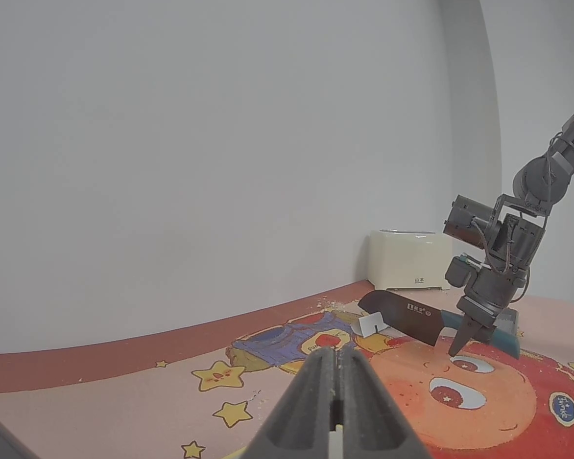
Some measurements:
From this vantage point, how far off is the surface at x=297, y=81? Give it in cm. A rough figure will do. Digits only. 54
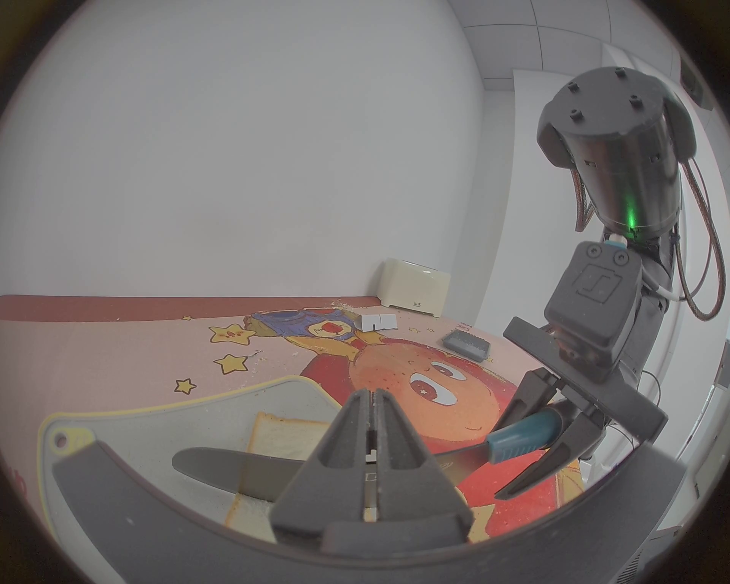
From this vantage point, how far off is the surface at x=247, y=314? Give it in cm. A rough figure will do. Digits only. 31
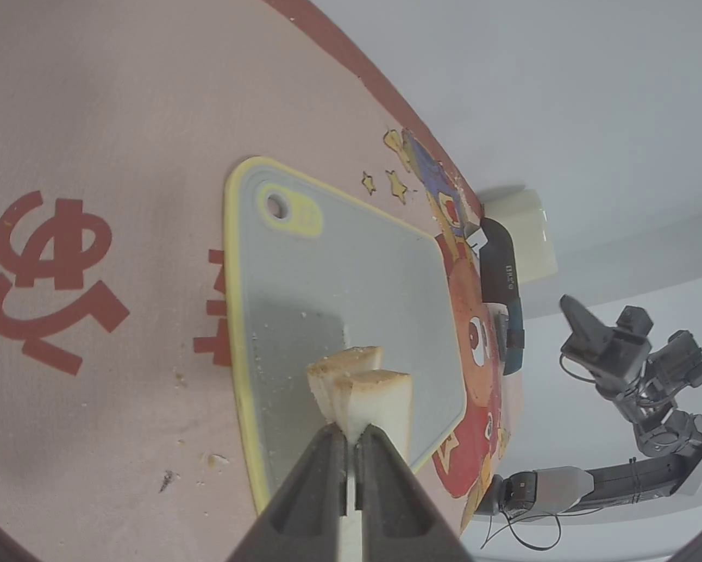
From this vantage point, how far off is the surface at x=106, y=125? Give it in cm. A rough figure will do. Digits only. 8
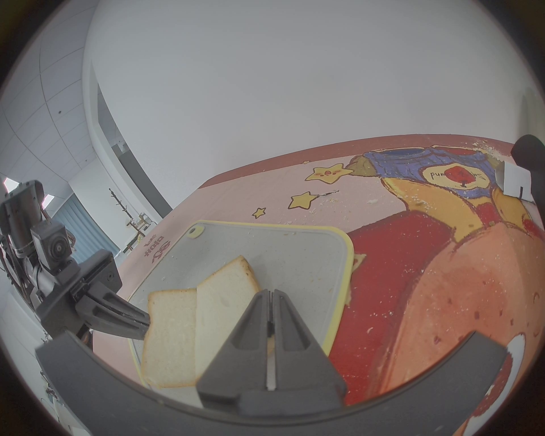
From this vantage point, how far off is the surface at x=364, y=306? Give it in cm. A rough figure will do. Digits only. 7
